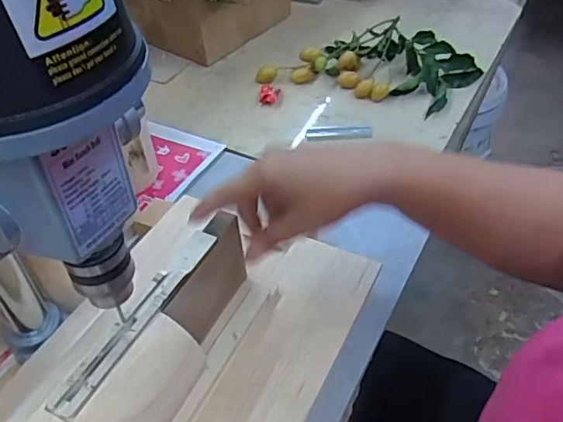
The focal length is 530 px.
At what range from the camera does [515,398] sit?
25.3 centimetres

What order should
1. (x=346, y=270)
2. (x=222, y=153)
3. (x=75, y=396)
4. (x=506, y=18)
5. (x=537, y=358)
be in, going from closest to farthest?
(x=537, y=358), (x=75, y=396), (x=346, y=270), (x=222, y=153), (x=506, y=18)

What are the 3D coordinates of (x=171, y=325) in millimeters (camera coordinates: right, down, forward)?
(-69, 72, 334)

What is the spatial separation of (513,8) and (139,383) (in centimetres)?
86.1

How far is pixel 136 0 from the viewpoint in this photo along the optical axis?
0.78 metres

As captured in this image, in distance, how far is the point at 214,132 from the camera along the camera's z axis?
26.40 inches

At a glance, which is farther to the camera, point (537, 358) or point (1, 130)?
point (537, 358)

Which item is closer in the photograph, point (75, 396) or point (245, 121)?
point (75, 396)

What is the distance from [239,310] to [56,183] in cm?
23.0

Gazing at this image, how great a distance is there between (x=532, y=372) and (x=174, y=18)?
65.4cm

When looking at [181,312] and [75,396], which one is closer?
[75,396]

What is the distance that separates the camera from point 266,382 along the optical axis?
1.280 feet

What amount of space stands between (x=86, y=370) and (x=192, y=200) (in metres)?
0.25

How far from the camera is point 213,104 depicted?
711mm

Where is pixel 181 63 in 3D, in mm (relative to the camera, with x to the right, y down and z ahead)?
(-149, -221, 794)

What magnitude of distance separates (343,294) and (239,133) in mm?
285

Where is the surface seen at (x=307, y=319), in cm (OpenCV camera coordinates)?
(2.1, 8.8, 43.3)

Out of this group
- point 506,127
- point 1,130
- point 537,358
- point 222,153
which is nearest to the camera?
point 1,130

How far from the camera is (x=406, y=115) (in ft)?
2.22

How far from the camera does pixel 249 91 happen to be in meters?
0.73

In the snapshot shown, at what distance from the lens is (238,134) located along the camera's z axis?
65.9cm

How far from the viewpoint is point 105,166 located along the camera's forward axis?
0.24 meters

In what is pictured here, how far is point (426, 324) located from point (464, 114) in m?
0.72
